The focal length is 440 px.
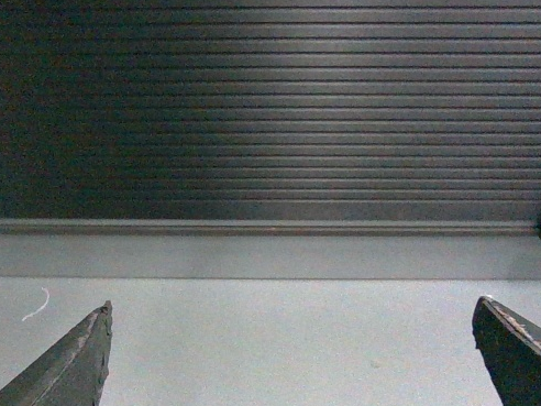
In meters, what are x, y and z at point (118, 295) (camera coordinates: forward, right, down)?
(0.941, -0.331, 0.201)

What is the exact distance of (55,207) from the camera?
33.18 inches

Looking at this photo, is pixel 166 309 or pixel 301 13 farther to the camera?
pixel 166 309

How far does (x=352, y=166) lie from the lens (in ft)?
2.678

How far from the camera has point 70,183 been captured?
818 mm

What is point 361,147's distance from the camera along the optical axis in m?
0.799

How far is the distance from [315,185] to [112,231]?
0.409 metres

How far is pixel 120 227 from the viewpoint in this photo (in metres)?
0.865

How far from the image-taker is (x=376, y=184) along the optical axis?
32.78 inches

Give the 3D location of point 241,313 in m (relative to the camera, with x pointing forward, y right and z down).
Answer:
(0.906, -0.061, 0.228)

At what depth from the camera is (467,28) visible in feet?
2.325

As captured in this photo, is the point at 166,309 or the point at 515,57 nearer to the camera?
the point at 515,57

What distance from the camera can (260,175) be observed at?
819 mm

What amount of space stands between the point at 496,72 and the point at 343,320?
522 mm

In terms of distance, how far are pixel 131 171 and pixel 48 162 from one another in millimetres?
152

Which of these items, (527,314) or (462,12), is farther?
(527,314)

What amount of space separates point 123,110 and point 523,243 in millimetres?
833

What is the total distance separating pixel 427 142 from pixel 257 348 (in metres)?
0.482

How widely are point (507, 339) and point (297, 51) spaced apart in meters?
0.687

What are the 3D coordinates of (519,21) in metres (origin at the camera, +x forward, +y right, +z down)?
(0.706, 0.379, -0.277)

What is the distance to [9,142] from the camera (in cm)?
77.8
